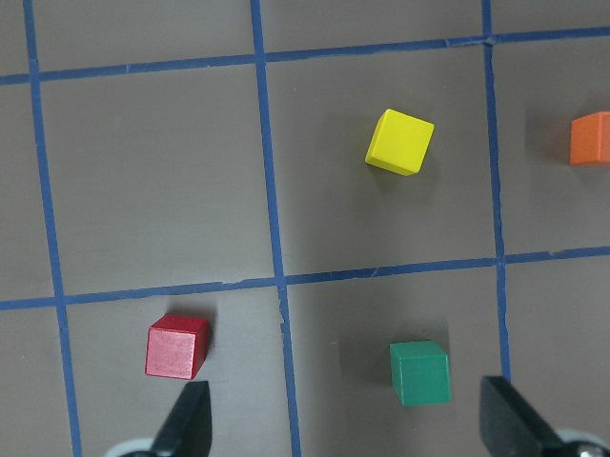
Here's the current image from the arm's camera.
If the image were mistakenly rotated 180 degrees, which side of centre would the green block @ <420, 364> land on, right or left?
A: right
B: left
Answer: B
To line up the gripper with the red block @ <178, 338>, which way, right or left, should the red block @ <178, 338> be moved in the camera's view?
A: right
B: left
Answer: A
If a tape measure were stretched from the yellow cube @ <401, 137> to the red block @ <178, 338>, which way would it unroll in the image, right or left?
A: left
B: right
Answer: A
